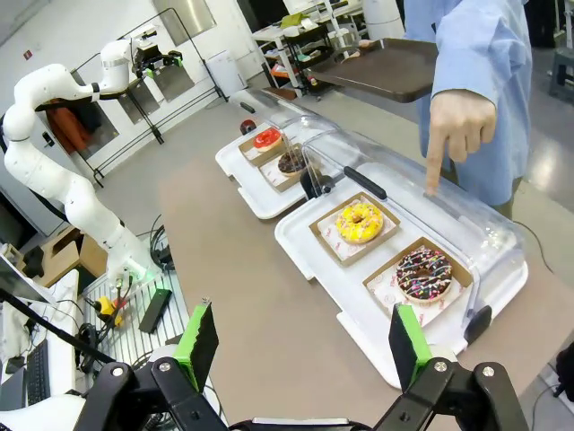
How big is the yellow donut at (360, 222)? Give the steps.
Real size ≈ 9.5 cm
Edges: (343, 239), (376, 206)
Apparent size = √((376 − 343)² + (239 − 206)²) = 47 px
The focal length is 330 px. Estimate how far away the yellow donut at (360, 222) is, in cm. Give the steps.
Depth = focal length × real size ÷ apparent size = 330 × 9.5 ÷ 47 = 66.7 cm
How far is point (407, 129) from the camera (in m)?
2.273
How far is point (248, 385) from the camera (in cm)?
53.0
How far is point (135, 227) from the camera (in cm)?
267.5
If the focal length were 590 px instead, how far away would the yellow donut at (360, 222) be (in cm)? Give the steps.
Depth = focal length × real size ÷ apparent size = 590 × 9.5 ÷ 47 = 119.3 cm
